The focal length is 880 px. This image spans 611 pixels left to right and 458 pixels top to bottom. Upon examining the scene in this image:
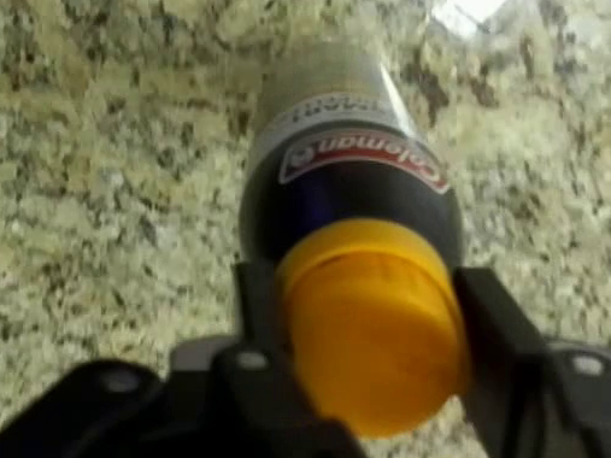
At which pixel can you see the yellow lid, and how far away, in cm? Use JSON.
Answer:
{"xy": [377, 339], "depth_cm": 14.7}

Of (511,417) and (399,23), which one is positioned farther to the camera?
(399,23)

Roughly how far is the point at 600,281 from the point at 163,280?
22.0 cm

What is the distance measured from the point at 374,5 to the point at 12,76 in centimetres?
17.1

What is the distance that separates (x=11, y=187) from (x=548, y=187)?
0.262 m

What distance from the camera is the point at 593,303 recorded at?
0.465 metres

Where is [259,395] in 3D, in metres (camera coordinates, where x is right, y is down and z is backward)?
(-0.006, 0.022, -0.116)

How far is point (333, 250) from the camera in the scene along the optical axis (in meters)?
0.154

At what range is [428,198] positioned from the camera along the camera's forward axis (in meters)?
0.183

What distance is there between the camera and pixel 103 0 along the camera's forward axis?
15.50 inches

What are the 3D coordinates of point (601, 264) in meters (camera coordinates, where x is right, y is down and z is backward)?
(0.146, 0.018, -0.457)

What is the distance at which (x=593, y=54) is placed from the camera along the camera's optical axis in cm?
41.5

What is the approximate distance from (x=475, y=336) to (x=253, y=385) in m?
0.056

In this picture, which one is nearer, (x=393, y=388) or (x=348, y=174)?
(x=393, y=388)

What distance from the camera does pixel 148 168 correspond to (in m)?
0.425

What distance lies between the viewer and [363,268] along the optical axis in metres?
0.149

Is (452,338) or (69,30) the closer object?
(452,338)

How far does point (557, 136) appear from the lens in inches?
16.88
